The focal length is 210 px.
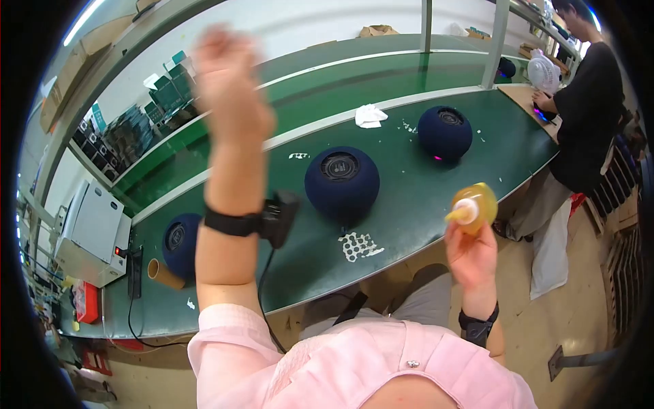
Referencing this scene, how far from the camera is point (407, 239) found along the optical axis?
0.369 m

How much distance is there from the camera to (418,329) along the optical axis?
235 mm

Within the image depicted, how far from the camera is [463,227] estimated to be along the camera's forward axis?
239 mm

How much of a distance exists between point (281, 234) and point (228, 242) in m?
0.066

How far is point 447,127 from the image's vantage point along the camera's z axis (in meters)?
0.389

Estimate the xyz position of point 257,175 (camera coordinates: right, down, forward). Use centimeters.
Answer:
(-7.6, -3.0, 19.1)

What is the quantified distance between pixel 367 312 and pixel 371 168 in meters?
0.350

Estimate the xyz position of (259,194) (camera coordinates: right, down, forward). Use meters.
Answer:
(-0.078, -0.013, 0.201)

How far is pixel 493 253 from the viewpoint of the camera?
23.2 centimetres

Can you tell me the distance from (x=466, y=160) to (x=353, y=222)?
338 millimetres

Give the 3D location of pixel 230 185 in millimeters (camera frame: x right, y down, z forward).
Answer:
(-94, -19, 169)

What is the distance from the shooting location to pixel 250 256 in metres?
0.235

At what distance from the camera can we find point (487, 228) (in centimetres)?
23.7

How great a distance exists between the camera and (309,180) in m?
0.363

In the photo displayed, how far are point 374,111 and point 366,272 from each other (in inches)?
17.35

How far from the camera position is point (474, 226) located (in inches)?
9.31
